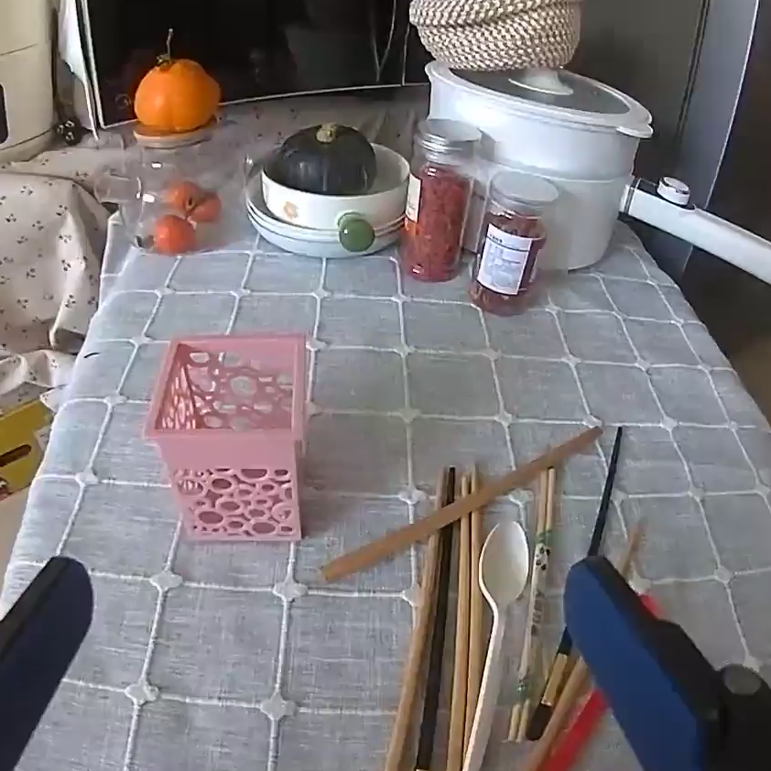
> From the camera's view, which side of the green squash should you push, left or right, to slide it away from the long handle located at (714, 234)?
right
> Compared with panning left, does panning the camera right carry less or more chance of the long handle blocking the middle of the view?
more
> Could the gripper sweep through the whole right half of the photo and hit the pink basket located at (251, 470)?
no
